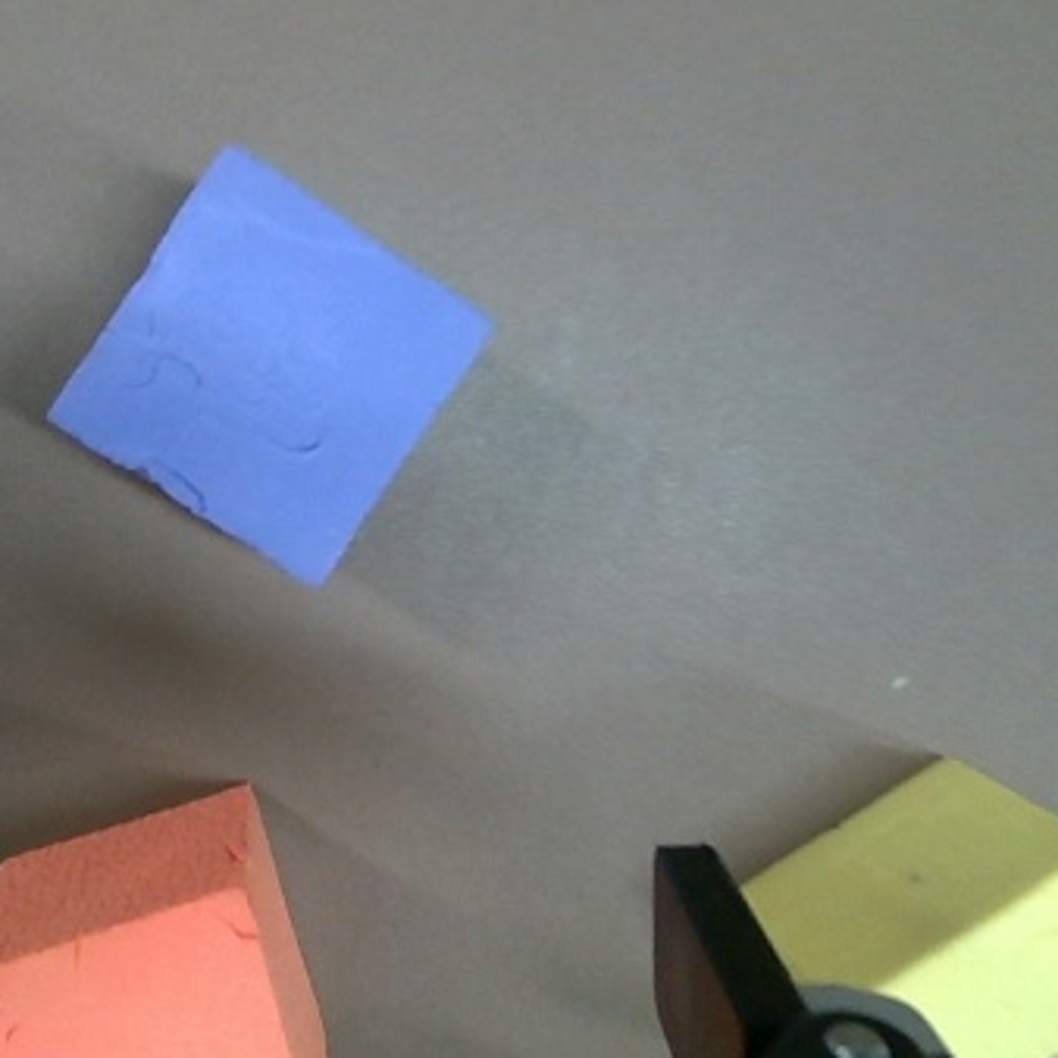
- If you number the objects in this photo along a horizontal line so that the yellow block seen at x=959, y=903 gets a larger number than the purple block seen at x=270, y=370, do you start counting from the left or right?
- left
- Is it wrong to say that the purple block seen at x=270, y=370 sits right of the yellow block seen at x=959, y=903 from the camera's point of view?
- yes
